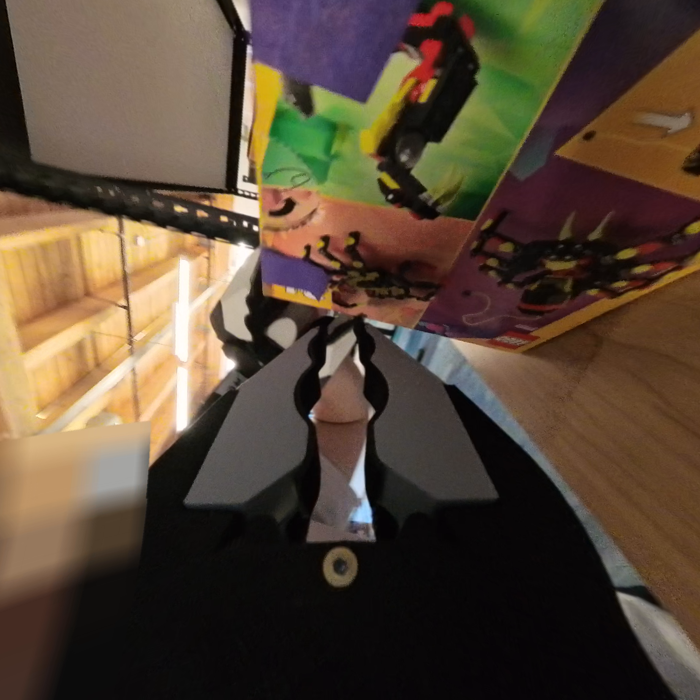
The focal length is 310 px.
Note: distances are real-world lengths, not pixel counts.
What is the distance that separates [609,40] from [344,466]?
45.8cm

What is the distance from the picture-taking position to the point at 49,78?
474 mm

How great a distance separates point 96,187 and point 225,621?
1.699 feet

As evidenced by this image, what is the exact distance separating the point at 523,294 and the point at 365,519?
149.6 centimetres

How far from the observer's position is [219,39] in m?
1.125

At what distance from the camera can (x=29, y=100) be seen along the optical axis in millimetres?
447

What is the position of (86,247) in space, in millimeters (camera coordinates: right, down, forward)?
(-2608, -1016, 3002)

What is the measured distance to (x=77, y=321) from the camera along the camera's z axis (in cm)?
270.9

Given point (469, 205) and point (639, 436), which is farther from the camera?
point (639, 436)

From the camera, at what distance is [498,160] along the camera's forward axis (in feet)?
0.267

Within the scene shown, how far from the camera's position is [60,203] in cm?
38.9

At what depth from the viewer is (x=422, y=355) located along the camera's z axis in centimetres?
317.4

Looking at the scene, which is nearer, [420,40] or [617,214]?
[420,40]

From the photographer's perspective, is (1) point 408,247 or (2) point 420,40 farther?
(1) point 408,247

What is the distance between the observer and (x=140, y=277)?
389.0 centimetres

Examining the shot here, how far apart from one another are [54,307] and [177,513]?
12.455 feet

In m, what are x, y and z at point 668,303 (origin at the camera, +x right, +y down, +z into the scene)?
(0.123, -0.018, 0.120)
